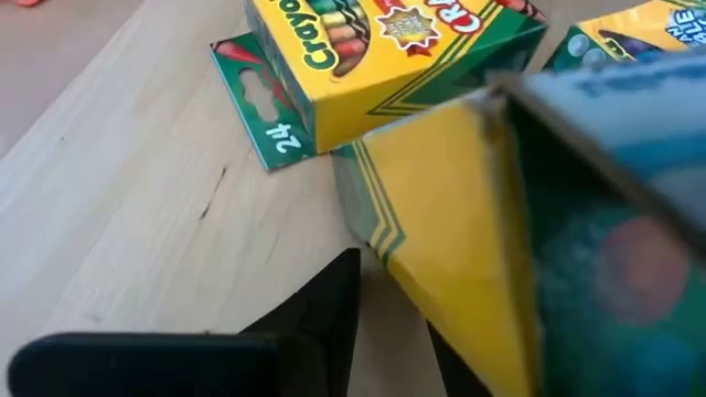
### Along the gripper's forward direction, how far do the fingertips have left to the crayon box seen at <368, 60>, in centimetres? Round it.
3 centimetres forward.

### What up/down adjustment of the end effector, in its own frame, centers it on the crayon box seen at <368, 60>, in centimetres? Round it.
6 centimetres up.

